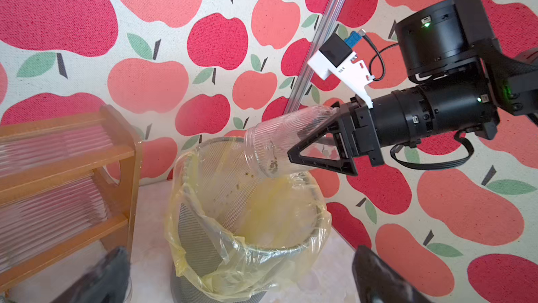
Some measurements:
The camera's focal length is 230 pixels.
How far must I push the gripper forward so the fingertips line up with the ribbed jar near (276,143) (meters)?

0.203

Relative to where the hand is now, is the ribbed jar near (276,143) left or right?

right

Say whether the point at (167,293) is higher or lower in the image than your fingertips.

lower

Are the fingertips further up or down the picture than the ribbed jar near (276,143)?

down

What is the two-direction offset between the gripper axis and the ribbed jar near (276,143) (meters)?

0.046 right / 0.069 down

